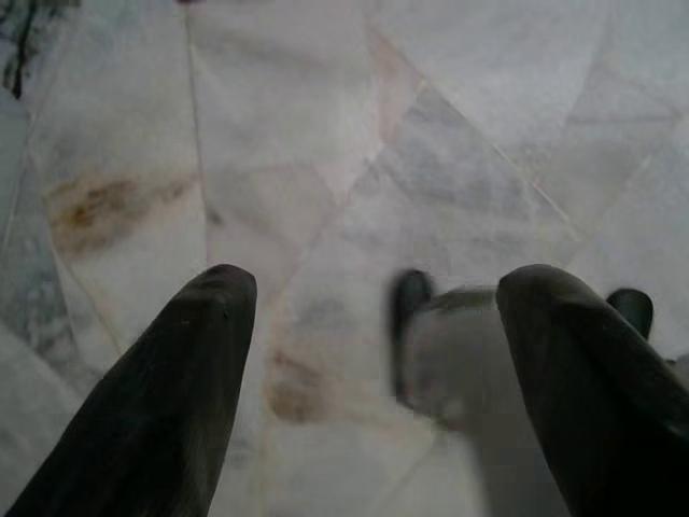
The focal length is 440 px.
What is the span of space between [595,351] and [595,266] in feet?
2.06

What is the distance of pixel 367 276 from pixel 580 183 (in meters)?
0.33

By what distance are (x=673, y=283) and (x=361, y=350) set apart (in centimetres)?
44.8

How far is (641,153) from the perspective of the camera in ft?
1.96

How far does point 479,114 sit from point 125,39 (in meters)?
0.53

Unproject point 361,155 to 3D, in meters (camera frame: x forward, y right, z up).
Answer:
(0.622, 0.021, 0.145)

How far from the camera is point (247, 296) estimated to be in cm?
9.5

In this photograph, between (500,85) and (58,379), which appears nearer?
(500,85)

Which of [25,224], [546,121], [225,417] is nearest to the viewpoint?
[225,417]

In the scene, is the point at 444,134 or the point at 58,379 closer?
the point at 444,134

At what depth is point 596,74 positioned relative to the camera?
0.59 metres

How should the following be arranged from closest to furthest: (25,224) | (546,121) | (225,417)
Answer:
(225,417)
(546,121)
(25,224)

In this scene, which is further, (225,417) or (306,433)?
(306,433)

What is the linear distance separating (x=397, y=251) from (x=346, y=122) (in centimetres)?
19.8

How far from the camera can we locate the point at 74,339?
0.68 metres

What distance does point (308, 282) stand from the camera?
25.23 inches

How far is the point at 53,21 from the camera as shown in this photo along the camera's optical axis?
0.65 metres

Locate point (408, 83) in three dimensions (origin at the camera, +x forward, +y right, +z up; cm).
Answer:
(61.1, 8.8, 24.4)

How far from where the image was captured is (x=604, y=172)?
0.60 metres

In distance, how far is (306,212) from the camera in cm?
63.3

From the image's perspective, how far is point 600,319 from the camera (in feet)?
0.23

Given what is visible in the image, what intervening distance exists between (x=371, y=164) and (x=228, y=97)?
0.759 ft

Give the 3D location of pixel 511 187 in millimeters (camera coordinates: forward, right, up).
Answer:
(610, 233, 97)
